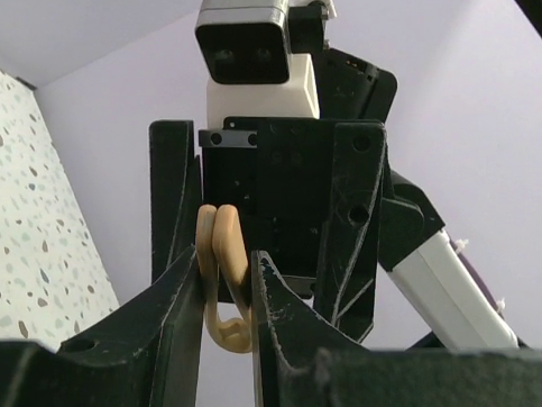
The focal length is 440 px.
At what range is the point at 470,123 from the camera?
83.2 centimetres

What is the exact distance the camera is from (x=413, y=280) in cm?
36.0

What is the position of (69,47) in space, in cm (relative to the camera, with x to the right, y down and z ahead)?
(-38.2, -29.4, 79.6)

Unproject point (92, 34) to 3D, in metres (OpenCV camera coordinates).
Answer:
(-0.336, -0.318, 0.794)

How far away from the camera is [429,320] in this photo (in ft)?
1.279

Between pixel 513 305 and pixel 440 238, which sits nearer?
pixel 440 238

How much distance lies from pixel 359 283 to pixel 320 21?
12.3 cm

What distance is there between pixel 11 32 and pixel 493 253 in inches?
35.94

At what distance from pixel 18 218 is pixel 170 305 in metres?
0.556

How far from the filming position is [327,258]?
0.610 feet

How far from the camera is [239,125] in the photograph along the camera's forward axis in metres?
0.228

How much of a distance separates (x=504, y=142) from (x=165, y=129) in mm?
784

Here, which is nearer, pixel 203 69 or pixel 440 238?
pixel 440 238

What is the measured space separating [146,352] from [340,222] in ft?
0.433

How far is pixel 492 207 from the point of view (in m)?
0.808

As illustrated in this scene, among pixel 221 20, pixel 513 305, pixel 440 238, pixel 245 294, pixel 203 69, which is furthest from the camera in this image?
pixel 203 69

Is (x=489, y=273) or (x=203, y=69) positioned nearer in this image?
(x=489, y=273)

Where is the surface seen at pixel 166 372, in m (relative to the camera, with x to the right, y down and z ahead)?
(-0.021, 0.033, 0.087)

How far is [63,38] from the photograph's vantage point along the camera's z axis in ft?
2.514

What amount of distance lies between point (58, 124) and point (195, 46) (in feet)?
1.042

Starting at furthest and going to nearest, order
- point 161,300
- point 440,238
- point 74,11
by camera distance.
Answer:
point 74,11 → point 440,238 → point 161,300

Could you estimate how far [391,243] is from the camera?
0.318m

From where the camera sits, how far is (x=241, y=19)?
19.2cm
